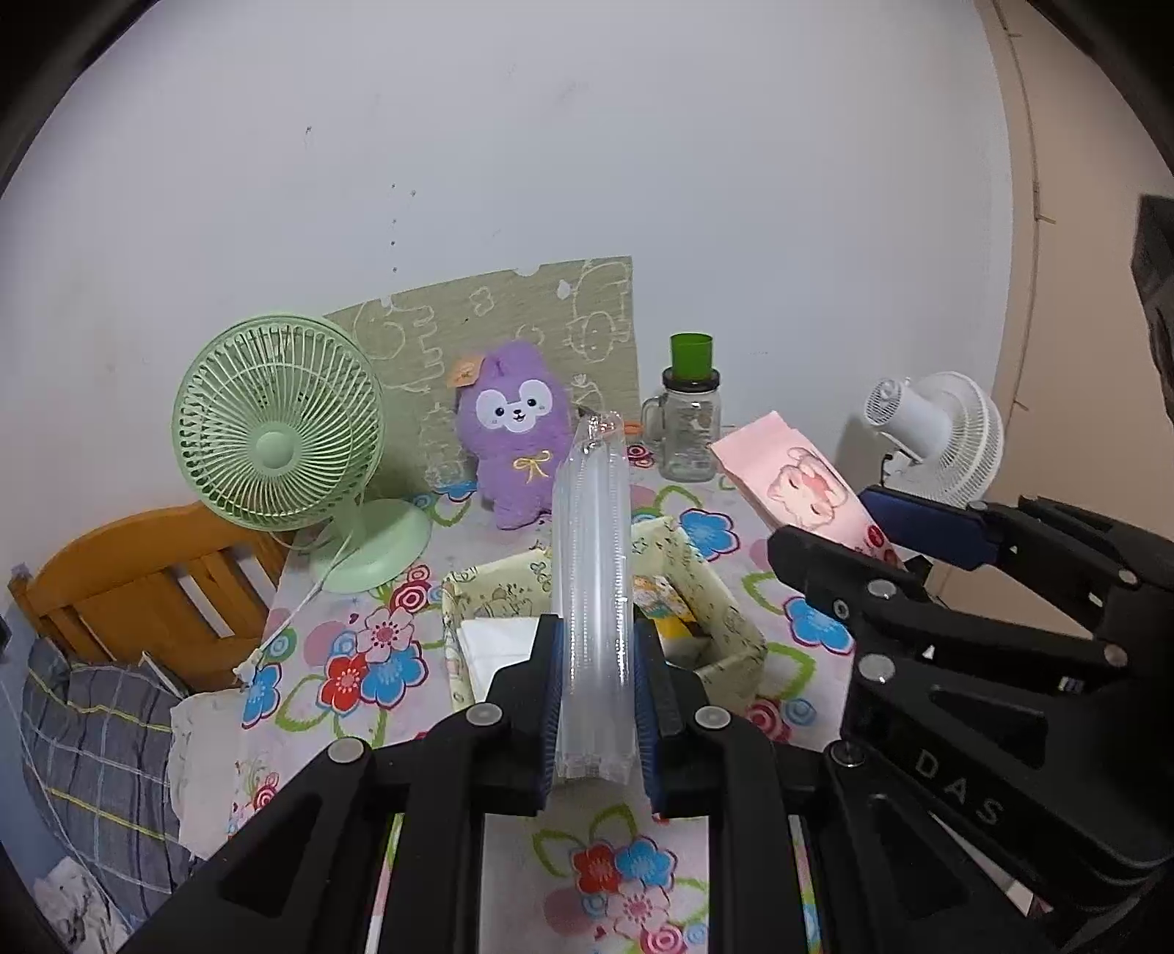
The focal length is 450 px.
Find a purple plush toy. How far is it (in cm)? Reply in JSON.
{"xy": [513, 434], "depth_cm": 51.4}
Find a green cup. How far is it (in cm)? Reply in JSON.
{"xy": [691, 356], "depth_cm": 50.3}
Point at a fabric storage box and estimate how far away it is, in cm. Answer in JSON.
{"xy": [734, 624], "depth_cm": 29.1}
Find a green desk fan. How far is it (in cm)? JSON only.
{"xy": [282, 448], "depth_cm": 32.0}
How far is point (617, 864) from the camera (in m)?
0.237
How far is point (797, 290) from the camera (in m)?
0.621
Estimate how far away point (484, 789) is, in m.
0.064
